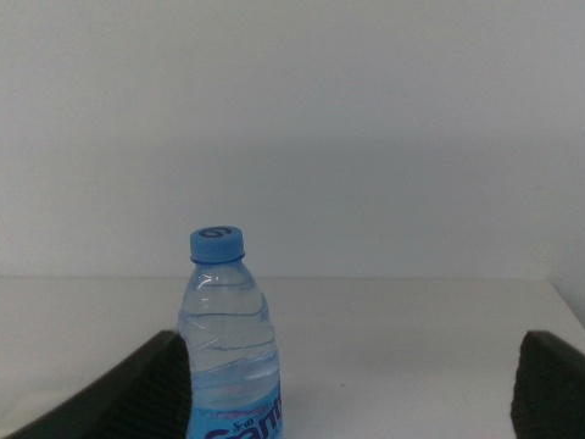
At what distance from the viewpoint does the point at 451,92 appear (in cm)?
58.8

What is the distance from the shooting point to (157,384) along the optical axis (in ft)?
0.329

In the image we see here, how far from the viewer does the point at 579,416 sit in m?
0.088

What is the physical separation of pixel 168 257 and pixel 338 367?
0.982 feet

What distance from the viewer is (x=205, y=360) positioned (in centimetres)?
32.9

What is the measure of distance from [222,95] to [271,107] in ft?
0.184

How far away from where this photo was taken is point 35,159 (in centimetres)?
67.9

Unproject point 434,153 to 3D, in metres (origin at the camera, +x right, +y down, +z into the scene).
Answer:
(0.160, -0.075, 0.612)

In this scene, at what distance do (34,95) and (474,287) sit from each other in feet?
1.814

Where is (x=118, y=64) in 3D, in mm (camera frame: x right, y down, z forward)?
(-192, -172, 627)

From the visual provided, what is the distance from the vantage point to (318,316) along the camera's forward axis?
58.0cm

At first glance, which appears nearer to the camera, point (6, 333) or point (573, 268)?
point (6, 333)

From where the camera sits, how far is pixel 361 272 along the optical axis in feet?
2.200

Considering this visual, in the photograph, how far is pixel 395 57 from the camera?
1.918ft

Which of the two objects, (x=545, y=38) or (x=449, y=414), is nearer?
(x=449, y=414)

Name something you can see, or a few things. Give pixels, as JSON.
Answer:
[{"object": "water bottle", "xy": [228, 335]}]

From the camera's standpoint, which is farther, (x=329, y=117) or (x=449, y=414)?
(x=329, y=117)

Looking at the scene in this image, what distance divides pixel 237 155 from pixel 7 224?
30.8 centimetres
